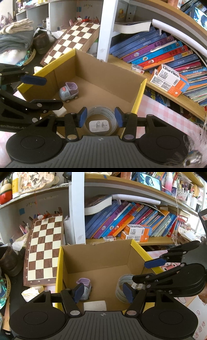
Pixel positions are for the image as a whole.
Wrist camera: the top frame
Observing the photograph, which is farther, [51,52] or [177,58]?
[51,52]

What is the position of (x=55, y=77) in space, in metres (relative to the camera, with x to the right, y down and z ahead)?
(-0.132, -0.026, 0.269)

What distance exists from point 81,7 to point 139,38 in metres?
0.516

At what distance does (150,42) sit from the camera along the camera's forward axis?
0.303 m

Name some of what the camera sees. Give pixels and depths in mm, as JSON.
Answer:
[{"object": "cardboard box", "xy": [138, 100], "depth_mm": 181}, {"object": "tape roll", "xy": [99, 114], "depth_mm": 269}, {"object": "toy truck", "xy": [69, 92], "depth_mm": 271}]

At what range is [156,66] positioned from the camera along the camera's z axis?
332 millimetres

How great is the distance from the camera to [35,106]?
0.309ft

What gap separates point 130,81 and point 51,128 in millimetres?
236

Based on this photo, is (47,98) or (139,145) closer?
(139,145)

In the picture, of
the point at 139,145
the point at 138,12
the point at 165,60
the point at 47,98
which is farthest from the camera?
the point at 138,12

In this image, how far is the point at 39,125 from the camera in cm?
6.5

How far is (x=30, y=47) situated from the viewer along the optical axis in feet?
1.097

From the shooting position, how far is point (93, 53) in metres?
0.449

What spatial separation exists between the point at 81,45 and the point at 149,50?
0.258m

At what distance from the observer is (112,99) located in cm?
31.9

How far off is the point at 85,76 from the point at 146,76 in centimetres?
24.4

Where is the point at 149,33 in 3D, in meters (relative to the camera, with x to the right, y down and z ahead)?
(0.184, -0.194, 0.285)

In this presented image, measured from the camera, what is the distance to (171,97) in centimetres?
30.9
